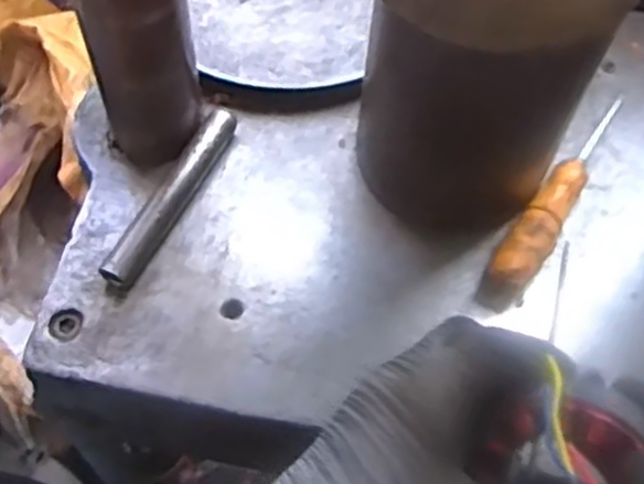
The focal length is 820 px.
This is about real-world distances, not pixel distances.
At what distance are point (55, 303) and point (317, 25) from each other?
271 mm

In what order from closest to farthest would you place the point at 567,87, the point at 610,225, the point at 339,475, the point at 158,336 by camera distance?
the point at 339,475
the point at 567,87
the point at 158,336
the point at 610,225

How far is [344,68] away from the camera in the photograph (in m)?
0.588

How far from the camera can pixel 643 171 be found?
58.3cm

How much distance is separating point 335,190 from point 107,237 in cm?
15.5

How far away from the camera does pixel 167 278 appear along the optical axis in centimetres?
52.6

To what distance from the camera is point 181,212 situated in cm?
54.5

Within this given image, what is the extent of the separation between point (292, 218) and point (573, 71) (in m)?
0.205

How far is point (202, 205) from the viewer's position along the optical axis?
1.811 ft

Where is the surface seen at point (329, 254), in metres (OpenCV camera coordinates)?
(0.005, 0.008, 0.543)

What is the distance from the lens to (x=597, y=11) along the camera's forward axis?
378 millimetres

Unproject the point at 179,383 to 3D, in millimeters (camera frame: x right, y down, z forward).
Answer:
(-86, 85, 496)

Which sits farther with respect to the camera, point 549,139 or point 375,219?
point 375,219

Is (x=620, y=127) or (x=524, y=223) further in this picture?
(x=620, y=127)

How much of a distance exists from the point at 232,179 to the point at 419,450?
0.270 metres

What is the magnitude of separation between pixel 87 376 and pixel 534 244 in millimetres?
286

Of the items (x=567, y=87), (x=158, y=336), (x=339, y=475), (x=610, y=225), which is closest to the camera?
(x=339, y=475)

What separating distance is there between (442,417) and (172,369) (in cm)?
20.3

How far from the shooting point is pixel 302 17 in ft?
1.996

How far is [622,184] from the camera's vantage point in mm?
577

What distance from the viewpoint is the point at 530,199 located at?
53.8 cm

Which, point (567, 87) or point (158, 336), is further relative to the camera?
point (158, 336)

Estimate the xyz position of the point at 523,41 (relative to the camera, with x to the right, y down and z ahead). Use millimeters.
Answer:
(92, -91, 376)
